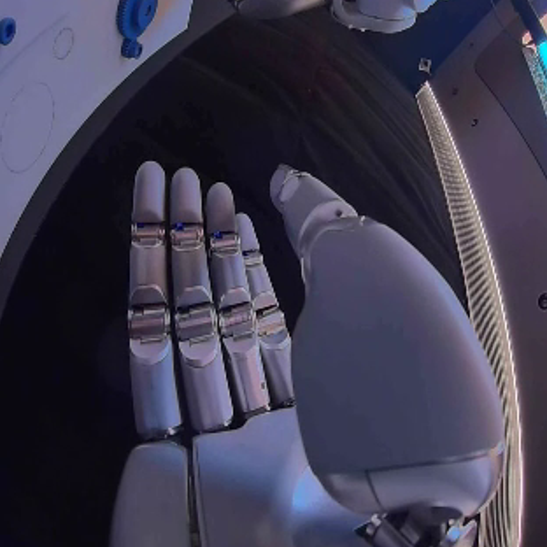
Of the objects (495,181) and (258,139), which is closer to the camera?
(258,139)

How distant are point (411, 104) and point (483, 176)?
1.268m

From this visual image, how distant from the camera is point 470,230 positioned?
4.081ft

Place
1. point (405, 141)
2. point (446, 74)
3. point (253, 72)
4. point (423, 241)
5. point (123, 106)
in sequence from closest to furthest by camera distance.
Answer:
point (123, 106), point (253, 72), point (423, 241), point (405, 141), point (446, 74)

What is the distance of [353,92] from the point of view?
127.3 cm

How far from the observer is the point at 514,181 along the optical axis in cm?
96.3

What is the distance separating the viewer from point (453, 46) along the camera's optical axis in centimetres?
175.3

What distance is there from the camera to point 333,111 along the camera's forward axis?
1.042 meters

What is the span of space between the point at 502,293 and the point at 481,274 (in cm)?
18.4

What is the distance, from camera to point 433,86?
206.0 centimetres

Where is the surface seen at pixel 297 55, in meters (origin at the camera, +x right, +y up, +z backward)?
(0.097, 0.966, -1.093)

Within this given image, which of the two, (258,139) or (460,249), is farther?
(460,249)

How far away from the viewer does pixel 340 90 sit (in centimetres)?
118.3

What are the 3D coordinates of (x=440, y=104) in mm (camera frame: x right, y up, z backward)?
(1767, 1502, -1884)

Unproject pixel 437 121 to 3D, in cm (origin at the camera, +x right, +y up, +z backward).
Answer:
(165.4, 128.1, -185.9)

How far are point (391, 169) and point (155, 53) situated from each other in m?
1.223

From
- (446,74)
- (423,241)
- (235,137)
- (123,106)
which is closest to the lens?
(123,106)

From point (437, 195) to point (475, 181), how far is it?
0.337m

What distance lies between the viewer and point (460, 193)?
4.613 feet

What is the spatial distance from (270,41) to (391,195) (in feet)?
2.976

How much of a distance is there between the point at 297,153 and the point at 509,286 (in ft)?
4.300

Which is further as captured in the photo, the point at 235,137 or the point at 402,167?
the point at 402,167

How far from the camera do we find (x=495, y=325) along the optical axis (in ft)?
3.029
